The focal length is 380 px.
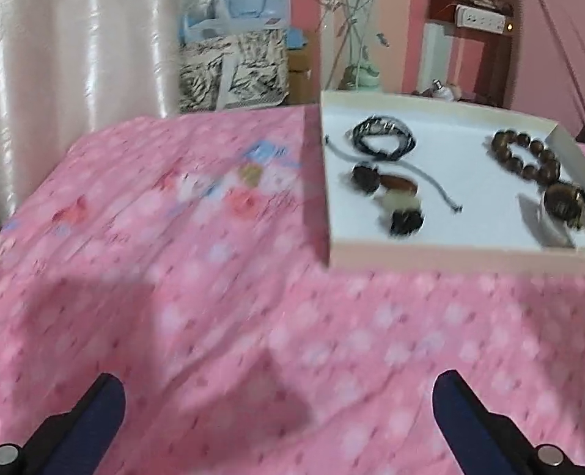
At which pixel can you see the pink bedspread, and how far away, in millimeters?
(215, 322), 237 millimeters

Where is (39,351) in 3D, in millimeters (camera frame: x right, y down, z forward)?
(-176, 76, 211)

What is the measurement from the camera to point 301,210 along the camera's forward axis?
309 mm

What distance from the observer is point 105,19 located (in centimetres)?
39.0

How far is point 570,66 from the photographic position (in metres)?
0.769

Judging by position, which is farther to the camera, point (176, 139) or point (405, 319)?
point (176, 139)

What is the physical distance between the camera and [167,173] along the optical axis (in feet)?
1.115

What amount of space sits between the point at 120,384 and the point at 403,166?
32.9 cm

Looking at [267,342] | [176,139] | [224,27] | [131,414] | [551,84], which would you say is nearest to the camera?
[131,414]

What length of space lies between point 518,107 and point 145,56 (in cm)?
92.5

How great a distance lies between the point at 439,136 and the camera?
0.406 m

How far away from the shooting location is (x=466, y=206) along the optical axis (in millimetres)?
323

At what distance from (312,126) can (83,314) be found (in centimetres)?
29.7

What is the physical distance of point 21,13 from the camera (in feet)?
0.817

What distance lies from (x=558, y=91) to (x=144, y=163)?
1.066 meters

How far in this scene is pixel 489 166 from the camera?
14.58 inches

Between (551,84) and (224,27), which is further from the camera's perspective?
(551,84)

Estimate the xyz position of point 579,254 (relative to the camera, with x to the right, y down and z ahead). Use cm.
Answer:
(23.4, 0.7, 24.3)
